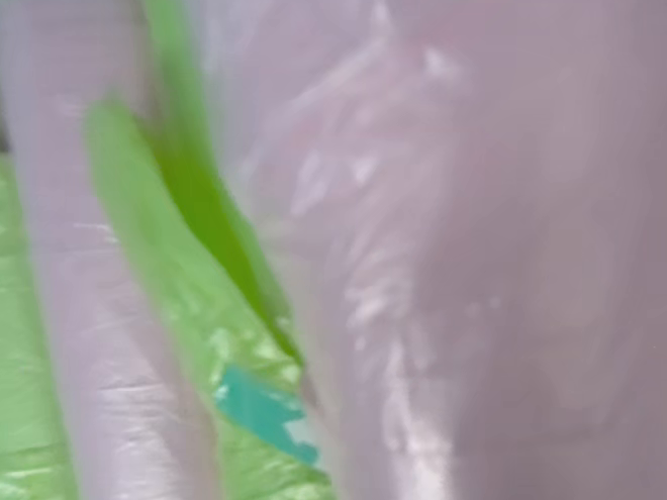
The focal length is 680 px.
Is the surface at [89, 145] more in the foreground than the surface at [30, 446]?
yes
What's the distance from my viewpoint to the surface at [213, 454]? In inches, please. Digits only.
6.1
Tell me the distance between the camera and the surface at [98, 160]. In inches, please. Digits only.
5.4
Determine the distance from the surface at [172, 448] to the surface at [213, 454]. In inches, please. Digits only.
0.3
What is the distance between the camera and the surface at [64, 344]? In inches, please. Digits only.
6.5
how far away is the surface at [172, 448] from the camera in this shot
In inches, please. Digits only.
6.1
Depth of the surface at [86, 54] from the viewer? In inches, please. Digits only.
6.0
